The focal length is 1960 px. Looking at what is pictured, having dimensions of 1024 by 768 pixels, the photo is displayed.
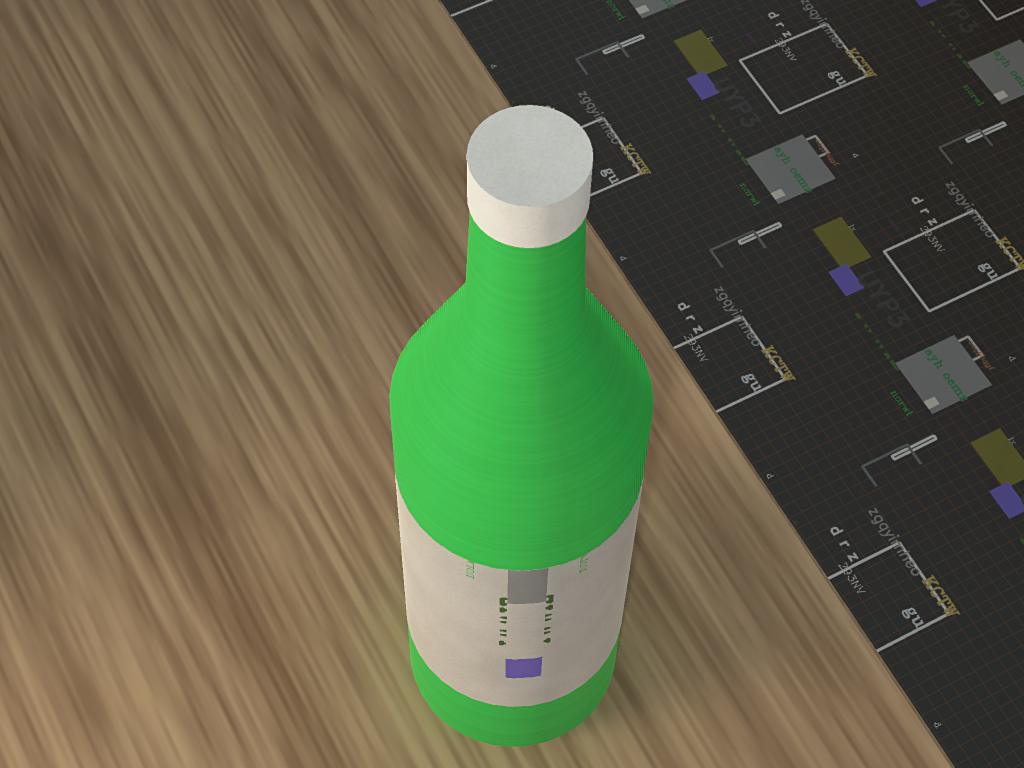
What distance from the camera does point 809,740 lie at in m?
0.707

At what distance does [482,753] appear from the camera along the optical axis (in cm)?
70.3

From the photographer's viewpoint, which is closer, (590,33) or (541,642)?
(541,642)

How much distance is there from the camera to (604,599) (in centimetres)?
62.2

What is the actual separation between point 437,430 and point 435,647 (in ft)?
0.451

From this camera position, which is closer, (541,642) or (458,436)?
(458,436)

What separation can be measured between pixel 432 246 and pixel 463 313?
29.9 cm

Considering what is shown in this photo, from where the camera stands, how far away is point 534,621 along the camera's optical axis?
0.608 m

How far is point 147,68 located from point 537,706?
35.5cm

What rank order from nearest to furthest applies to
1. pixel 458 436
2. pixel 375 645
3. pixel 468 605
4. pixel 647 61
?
pixel 458 436
pixel 468 605
pixel 375 645
pixel 647 61

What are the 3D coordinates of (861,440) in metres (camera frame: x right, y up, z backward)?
(0.297, -0.048, -1.664)

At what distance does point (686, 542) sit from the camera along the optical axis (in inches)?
29.38

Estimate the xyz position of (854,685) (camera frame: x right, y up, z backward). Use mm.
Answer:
(126, -111, -718)

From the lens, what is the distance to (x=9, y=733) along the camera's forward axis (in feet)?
2.311

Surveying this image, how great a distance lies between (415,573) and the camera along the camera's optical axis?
0.619m

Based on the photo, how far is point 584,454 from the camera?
537 mm

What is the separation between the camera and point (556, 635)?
622 mm

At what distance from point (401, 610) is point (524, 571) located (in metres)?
0.164

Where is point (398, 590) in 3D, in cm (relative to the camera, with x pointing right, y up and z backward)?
(-4.3, -7.8, -73.5)

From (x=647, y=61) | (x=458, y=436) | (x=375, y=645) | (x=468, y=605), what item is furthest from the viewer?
(x=647, y=61)

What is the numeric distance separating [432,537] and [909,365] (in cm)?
118.4

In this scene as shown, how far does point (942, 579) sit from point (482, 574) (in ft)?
3.560
